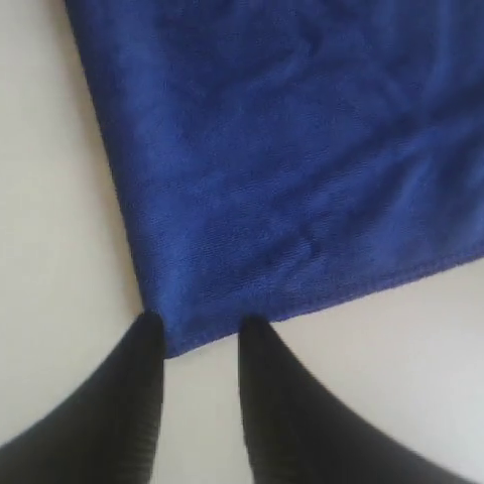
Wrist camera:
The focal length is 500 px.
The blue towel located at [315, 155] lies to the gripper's right.
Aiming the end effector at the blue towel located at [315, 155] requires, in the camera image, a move up.
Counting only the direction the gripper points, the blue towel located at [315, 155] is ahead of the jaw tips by five inches.
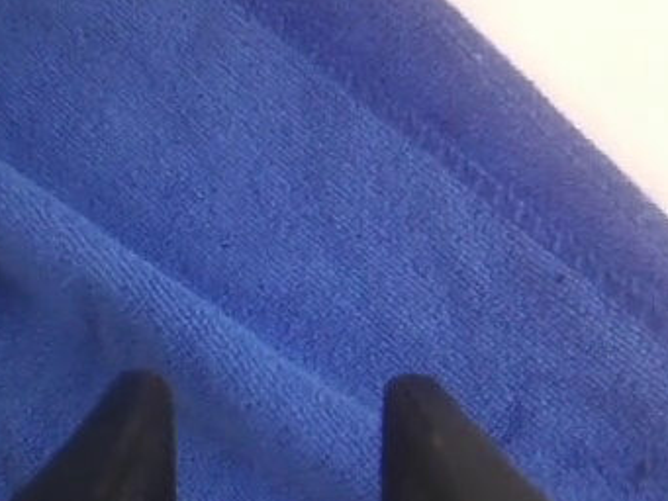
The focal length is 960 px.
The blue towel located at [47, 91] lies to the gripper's left.
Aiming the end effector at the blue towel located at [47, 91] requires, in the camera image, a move up.
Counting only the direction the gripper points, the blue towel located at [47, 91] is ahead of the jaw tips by four inches.
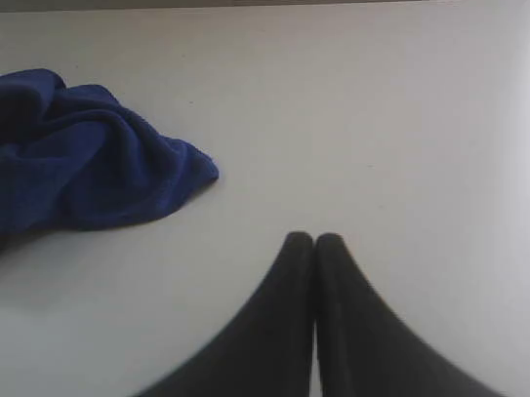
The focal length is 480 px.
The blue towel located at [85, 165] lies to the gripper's left.
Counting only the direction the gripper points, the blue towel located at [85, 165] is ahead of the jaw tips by nine inches.
